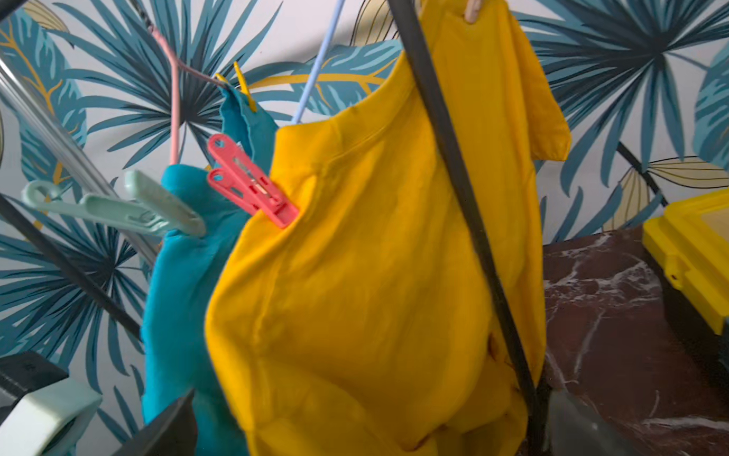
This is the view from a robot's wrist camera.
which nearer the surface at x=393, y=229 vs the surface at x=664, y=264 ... The surface at x=393, y=229.
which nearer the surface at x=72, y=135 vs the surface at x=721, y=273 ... The surface at x=721, y=273.
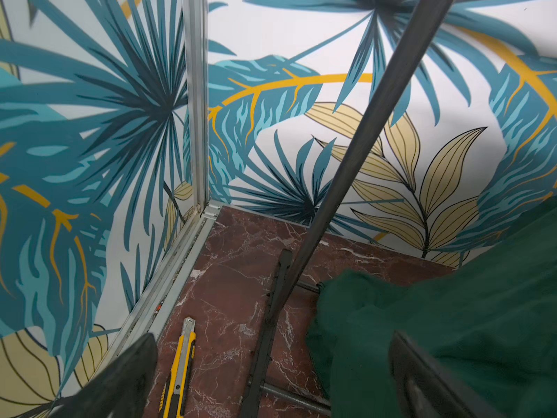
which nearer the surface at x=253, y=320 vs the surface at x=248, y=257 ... The surface at x=253, y=320.
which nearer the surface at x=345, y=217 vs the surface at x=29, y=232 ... The surface at x=29, y=232.
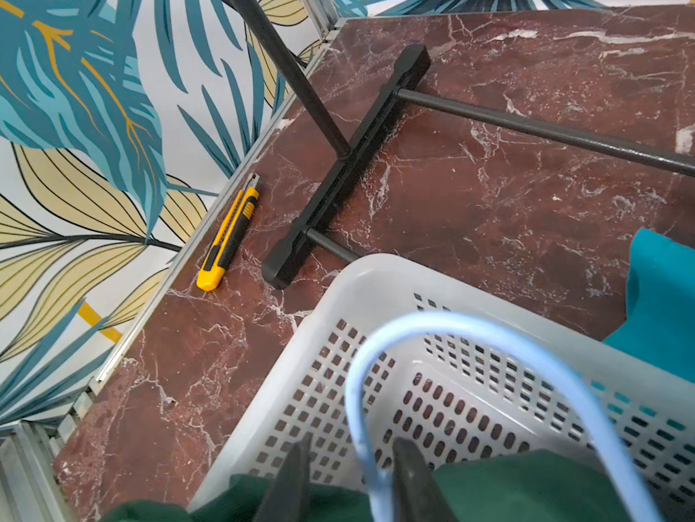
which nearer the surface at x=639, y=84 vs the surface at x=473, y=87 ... The surface at x=639, y=84.
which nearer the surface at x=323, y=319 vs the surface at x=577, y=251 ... The surface at x=323, y=319.
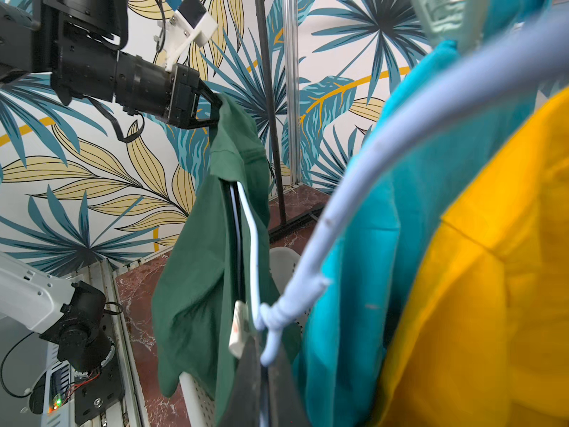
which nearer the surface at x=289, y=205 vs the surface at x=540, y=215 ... The surface at x=540, y=215.
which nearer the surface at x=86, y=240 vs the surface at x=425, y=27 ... The surface at x=425, y=27.
